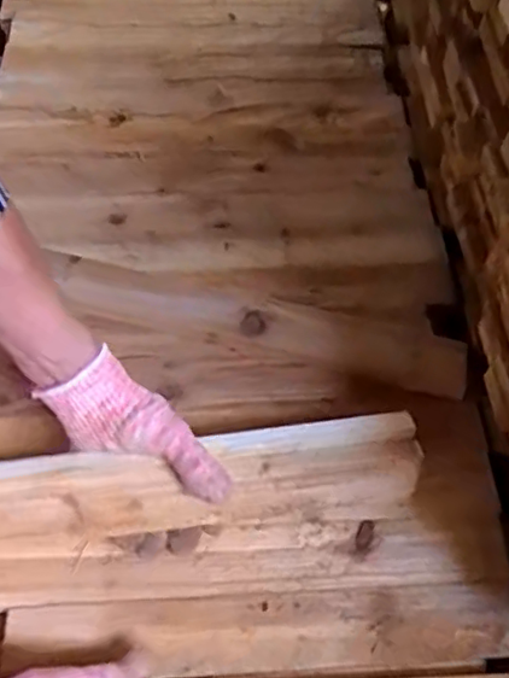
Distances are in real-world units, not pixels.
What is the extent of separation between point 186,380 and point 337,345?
14.3cm

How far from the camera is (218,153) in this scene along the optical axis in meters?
0.81

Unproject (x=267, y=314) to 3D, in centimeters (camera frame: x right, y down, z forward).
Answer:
(1.2, -2.4, 67.7)

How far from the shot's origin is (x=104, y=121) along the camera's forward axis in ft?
2.71

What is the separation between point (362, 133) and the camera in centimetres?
82.8

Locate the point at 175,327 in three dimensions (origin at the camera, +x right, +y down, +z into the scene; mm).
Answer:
(-74, -11, 672)

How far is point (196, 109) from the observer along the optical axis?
2.787ft

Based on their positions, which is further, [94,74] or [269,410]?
[94,74]

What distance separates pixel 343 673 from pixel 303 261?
38.0 centimetres

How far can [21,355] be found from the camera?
49.7 centimetres

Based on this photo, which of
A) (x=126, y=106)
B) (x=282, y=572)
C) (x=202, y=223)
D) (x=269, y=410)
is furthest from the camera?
(x=126, y=106)

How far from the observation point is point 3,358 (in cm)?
66.2

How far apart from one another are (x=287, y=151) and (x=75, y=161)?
240 mm

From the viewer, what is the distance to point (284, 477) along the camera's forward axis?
1.772 feet

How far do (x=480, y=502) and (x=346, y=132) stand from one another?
448 mm

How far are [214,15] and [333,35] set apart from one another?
6.49 inches

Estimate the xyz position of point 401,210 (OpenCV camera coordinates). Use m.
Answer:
(0.161, -0.141, 0.781)

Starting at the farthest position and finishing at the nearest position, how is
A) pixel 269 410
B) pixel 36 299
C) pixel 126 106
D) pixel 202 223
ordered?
1. pixel 126 106
2. pixel 202 223
3. pixel 269 410
4. pixel 36 299

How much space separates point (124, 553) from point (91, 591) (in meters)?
0.04

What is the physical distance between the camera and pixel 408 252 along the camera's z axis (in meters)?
0.75

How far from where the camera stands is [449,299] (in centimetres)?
72.0

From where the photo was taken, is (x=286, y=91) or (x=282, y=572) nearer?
(x=282, y=572)

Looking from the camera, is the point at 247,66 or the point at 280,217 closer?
the point at 280,217
